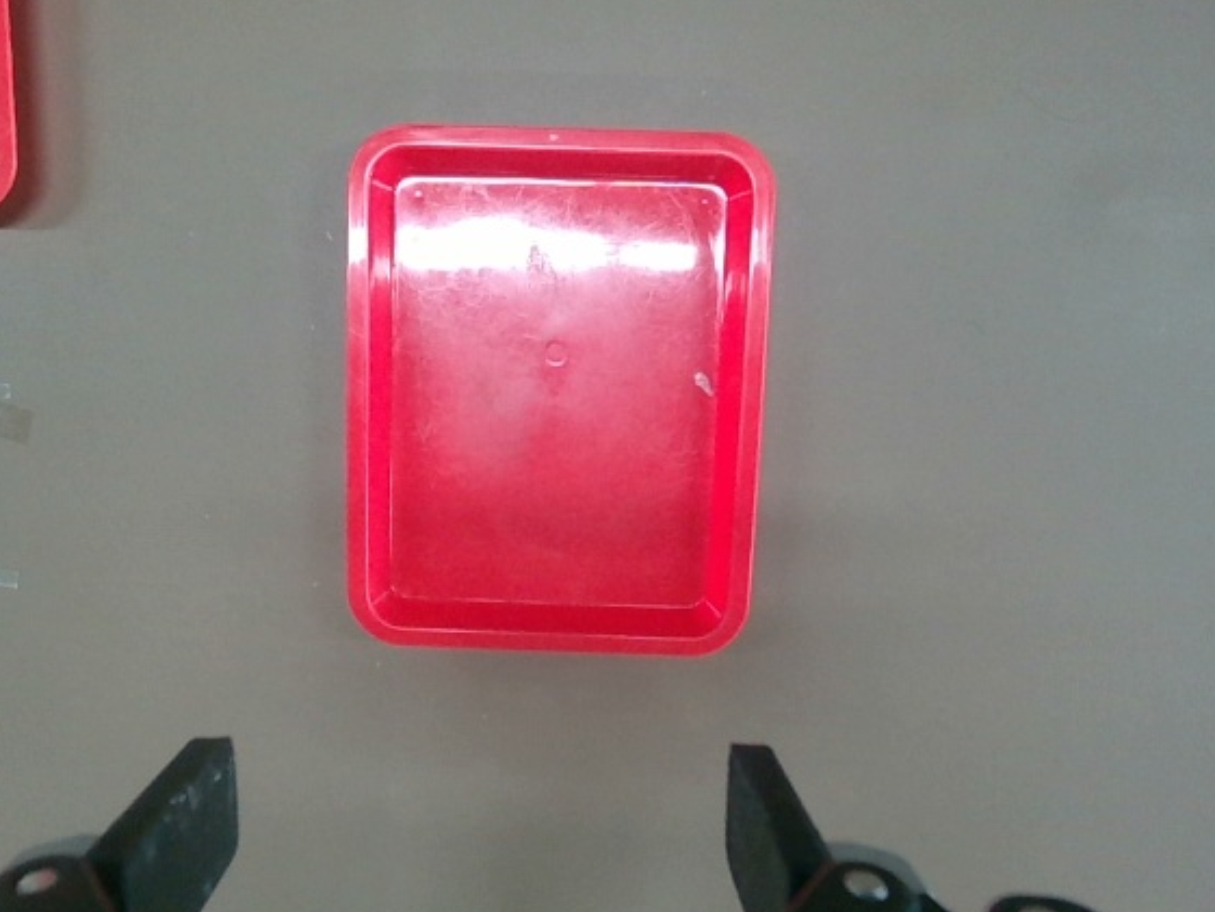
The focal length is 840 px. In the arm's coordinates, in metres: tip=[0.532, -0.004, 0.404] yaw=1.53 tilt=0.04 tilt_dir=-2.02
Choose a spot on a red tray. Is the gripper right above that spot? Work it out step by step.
Red tray: pixel (557, 287)
Going straight down, the gripper lands at: (545, 485)
Offset right in the image: about 0.009 m
Offset up in the image: about 0.131 m
Image right, in the arm's axes = (cos(yaw), sin(yaw)) = (cos(1.53), sin(1.53)) = (0.041, 0.999)
Image up, in the arm's axes = (-sin(yaw), cos(yaw)) = (-0.999, 0.041)
Move = offset right * image right + offset up * image up = 0.009 * (0.041, 0.999) + 0.131 * (-0.999, 0.041) = (-0.131, 0.014) m
Goal = tip + move = (0.532, -0.004) + (-0.131, 0.014) = (0.401, 0.010) m
Distance to move = sqrt((-0.131)^2 + 0.014^2) = 0.132 m
Lined up (within 0.02 m)? 0.132 >= 0.02, so no
